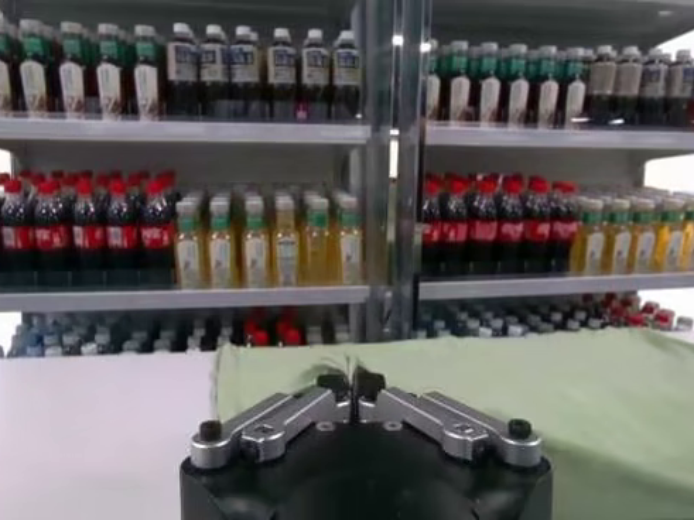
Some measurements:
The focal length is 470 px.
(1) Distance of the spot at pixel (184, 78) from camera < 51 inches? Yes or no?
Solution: yes
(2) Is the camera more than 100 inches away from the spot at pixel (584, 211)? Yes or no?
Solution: no
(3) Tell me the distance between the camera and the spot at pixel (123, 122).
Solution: 36.6 inches
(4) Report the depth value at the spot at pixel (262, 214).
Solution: 40.8 inches
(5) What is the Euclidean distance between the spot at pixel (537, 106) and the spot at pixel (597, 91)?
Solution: 6.3 inches
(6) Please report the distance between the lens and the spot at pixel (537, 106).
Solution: 44.9 inches
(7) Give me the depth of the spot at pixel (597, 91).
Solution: 45.7 inches
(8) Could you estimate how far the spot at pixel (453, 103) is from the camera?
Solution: 43.2 inches
